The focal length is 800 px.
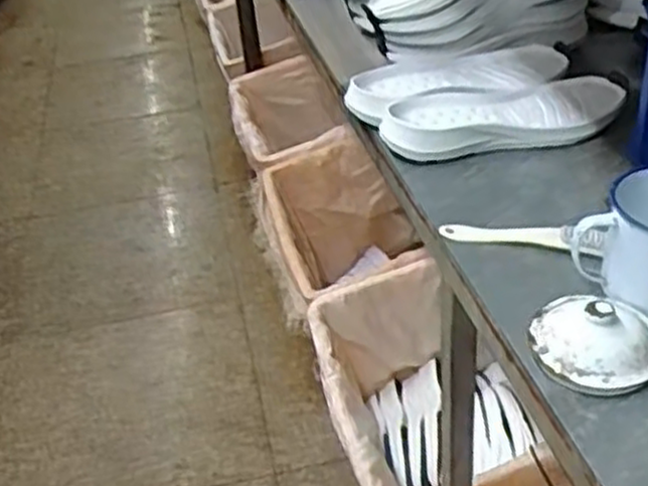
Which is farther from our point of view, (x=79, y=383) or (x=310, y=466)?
(x=79, y=383)

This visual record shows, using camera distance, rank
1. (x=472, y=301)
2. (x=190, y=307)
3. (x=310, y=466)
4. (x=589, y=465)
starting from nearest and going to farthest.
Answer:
(x=589, y=465) < (x=472, y=301) < (x=310, y=466) < (x=190, y=307)

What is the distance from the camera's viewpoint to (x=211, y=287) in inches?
90.00

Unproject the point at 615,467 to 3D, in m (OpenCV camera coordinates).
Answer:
(0.200, 0.154, 0.543)

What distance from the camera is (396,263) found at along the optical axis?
1413 millimetres

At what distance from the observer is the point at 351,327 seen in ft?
4.735

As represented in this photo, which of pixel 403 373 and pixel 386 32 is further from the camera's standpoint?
pixel 403 373

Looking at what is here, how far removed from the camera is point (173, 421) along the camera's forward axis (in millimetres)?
1871

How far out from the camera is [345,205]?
5.930 ft

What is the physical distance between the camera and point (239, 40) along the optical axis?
2.285 metres

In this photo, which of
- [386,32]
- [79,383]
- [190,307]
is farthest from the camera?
[190,307]

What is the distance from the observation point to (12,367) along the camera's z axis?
211.2cm

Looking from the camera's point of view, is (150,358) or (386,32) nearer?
(386,32)

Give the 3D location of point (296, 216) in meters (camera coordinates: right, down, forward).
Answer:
(-0.063, -0.060, 1.836)

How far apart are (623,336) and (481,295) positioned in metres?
0.147

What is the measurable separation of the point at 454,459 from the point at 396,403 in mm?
549

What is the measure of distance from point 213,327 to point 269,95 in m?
0.641

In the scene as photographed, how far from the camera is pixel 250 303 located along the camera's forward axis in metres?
2.263

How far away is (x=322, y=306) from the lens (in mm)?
1392

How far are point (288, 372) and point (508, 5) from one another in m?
1.225

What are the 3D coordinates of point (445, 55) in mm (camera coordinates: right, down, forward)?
(160, -247, 1047)

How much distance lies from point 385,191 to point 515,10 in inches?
30.12

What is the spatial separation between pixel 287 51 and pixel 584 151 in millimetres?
1494
